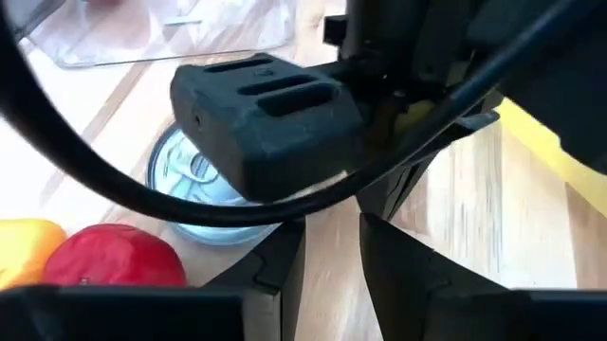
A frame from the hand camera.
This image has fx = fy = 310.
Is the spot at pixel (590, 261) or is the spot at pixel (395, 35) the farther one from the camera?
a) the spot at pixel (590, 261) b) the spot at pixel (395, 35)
a
